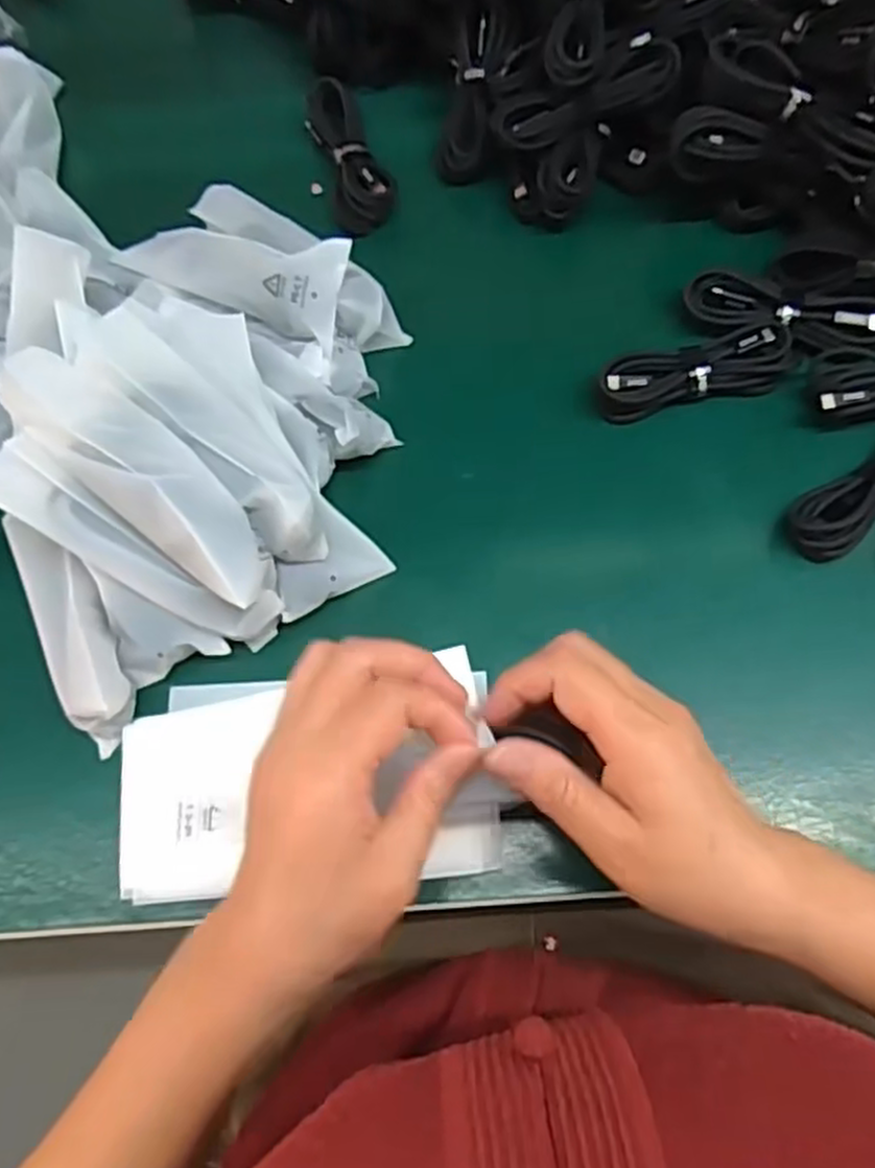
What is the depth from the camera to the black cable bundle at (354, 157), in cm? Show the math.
Edges: (324, 77), (374, 231)
Real span parallel to the image plane ~ 10.2 cm
Span in pixels = sqrt((374 - 324)**2 + (231 - 77)**2) = 162 px
Focal length ~ 790 px
Distance from the camera = focal length * real span / span in pixels = 790 * 10.2 / 162 = 49.7 cm
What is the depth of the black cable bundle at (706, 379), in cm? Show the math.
Edges: (597, 394), (793, 352)
Real span parallel to the image plane ~ 11.1 cm
Span in pixels = sqrt((793 - 597)**2 + (394 - 352)**2) = 200 px
Distance from the camera = focal length * real span / span in pixels = 790 * 11.1 / 200 = 43.8 cm
